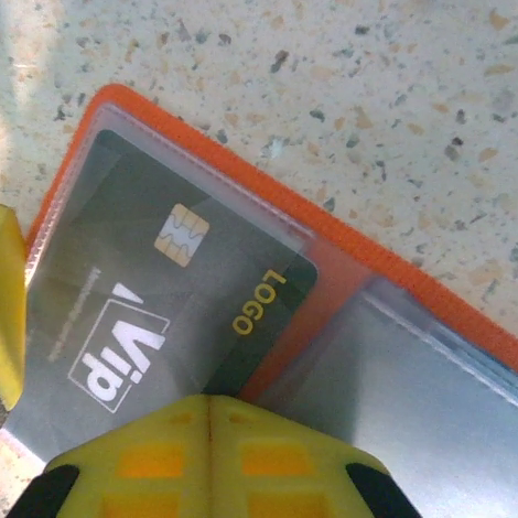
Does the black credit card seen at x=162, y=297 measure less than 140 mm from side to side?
Yes
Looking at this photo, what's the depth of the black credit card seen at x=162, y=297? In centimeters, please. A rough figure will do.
10 cm
